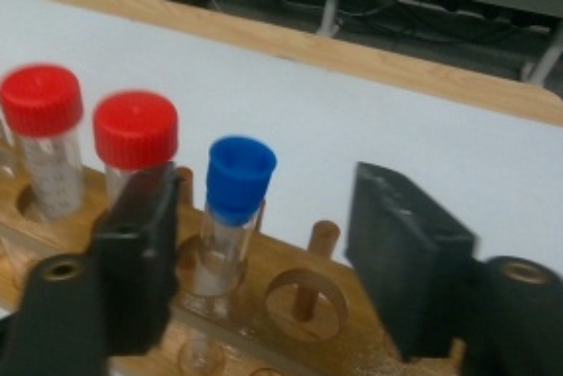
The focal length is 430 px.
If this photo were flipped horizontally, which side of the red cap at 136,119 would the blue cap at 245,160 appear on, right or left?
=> Left
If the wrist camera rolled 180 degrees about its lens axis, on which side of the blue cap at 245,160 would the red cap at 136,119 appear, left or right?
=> Right
